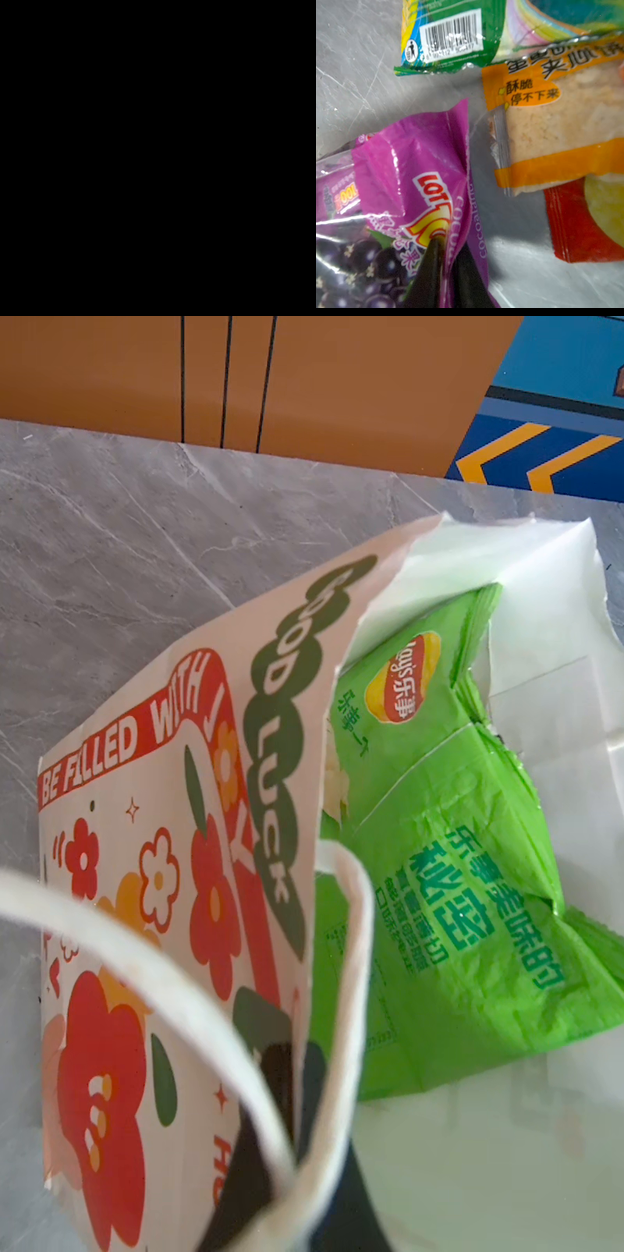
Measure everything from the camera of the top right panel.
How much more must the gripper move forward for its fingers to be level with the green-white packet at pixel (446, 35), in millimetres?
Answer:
52 millimetres
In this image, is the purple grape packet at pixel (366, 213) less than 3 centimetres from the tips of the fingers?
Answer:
no
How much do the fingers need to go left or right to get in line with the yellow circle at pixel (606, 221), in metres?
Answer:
0.084 metres right
